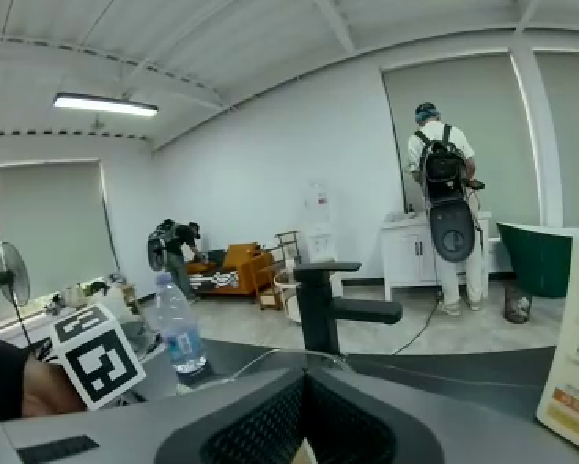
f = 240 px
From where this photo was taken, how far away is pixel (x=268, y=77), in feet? ~9.1 feet
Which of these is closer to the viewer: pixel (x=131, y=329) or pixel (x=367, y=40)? Pixel (x=131, y=329)
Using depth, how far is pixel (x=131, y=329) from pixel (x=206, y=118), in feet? ~9.6 feet
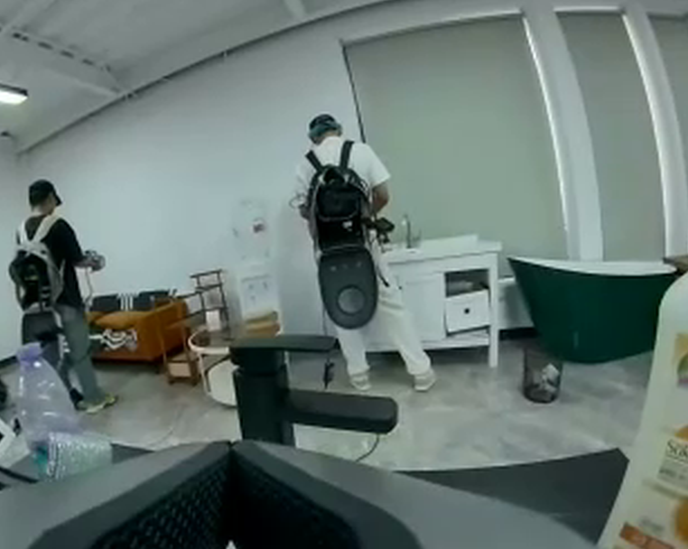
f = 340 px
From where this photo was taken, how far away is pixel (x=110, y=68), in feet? ~7.6 feet
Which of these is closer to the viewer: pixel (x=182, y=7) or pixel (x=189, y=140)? Pixel (x=182, y=7)
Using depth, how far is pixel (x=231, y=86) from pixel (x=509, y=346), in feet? ~9.7 feet
